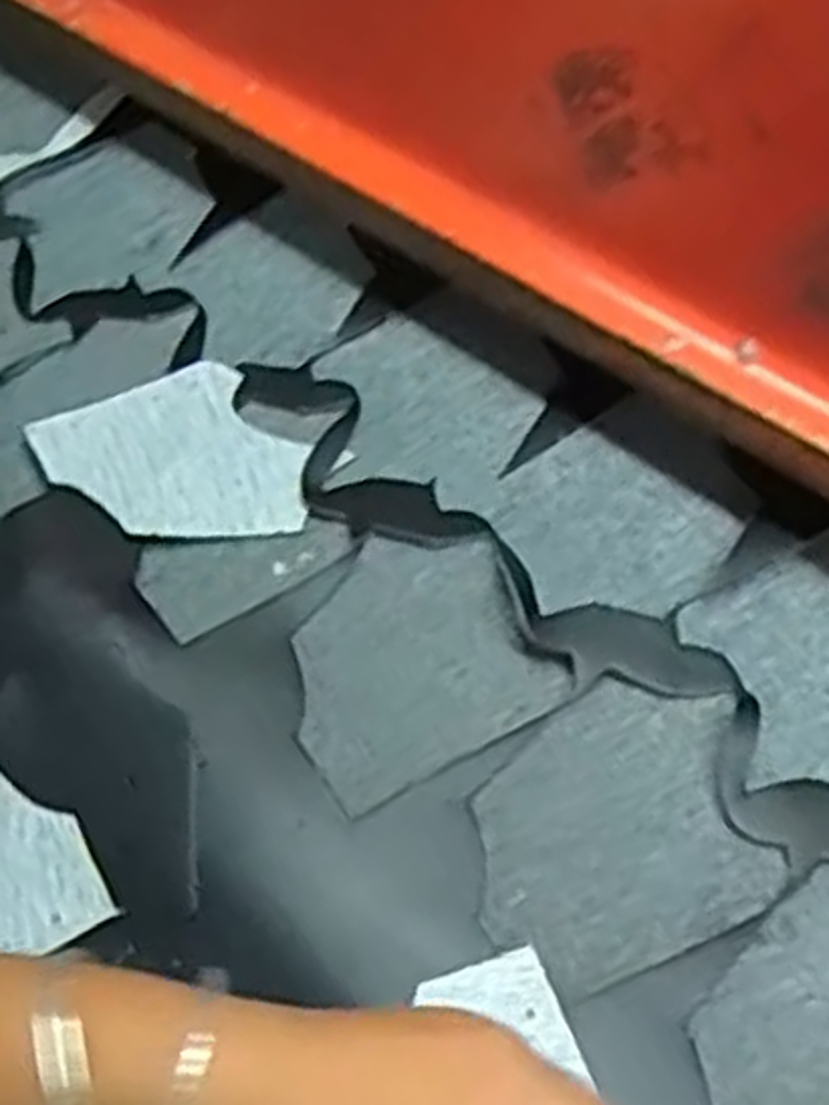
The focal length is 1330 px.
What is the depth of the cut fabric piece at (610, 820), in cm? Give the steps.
Endpoints: (475, 821), (732, 704)
True span ≈ 10.5 cm
Apparent span = √((732 − 475)² + (821 − 704)²) = 282 px
Depth = focal length × true span ÷ apparent span = 1330 × 10.5 ÷ 282 = 49.5 cm
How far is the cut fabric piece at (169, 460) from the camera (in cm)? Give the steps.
Endpoints: (28, 446), (312, 446)
True span ≈ 12.9 cm
Apparent span = 312 − 28 = 284 px
Depth = focal length × true span ÷ apparent span = 1330 × 12.9 ÷ 284 = 60.4 cm
